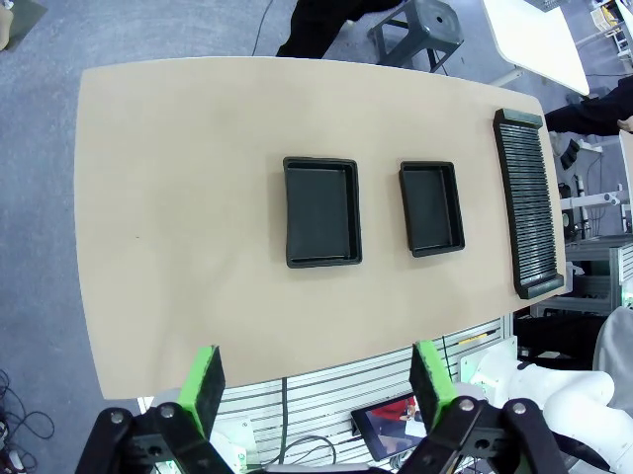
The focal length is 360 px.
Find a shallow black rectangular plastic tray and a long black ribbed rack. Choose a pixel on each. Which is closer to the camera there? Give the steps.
Shallow black rectangular plastic tray: at (321, 187), depth: about 64.4 cm
Long black ribbed rack: at (537, 276), depth: about 80.6 cm
Depths: 64.4 < 80.6
Answer: shallow black rectangular plastic tray
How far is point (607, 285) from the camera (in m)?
1.463
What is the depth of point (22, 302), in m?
1.120
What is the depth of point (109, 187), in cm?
52.2
